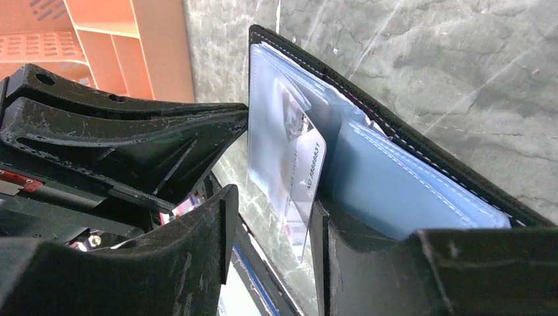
From the viewpoint of this photo, point column 343, row 286 is 3 inches away.
Looking through the camera, point column 99, row 146 is about 5 inches away.
In the comparison between point column 153, row 85 and point column 260, row 150, the closer to the camera is point column 260, row 150.
The camera sees point column 264, row 190 at a depth of 7 inches.
From the lens, point column 166, row 153 is about 7 inches away.
